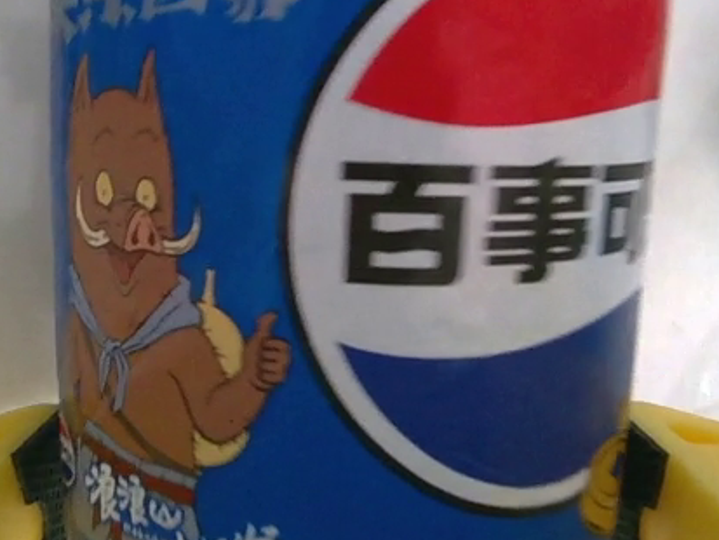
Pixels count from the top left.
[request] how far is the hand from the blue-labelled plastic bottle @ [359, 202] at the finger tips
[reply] roughly 4.9 cm
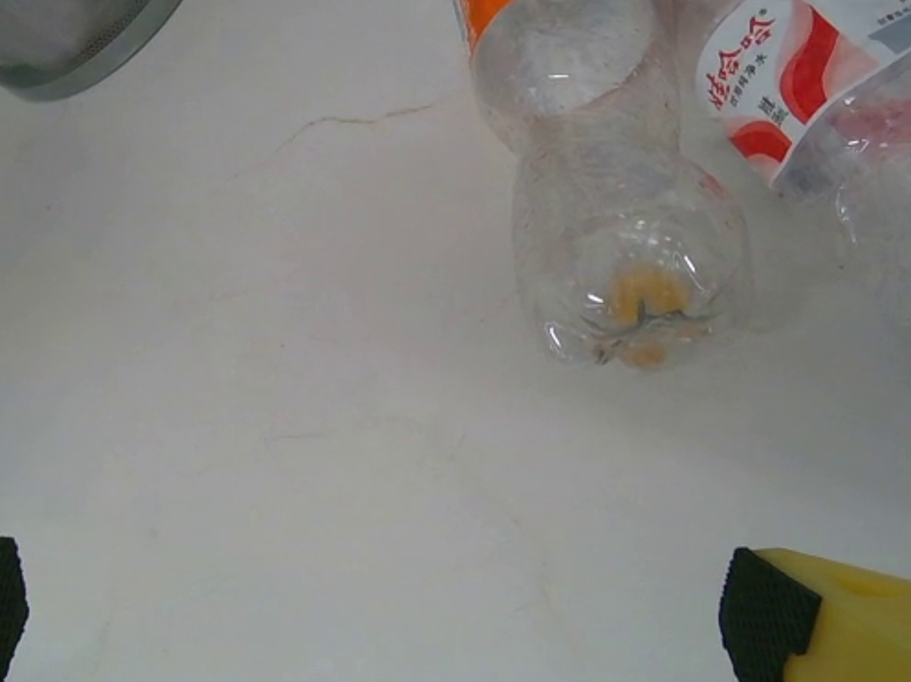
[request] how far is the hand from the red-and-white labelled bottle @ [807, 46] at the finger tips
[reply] roughly 20.4 cm
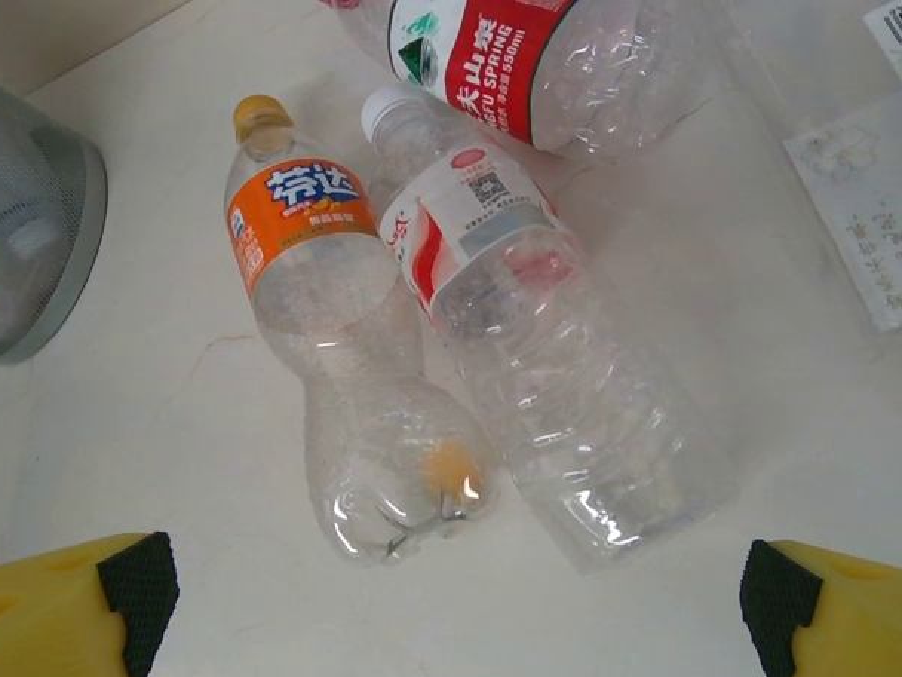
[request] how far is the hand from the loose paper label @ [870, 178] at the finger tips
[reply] roughly 20.5 cm
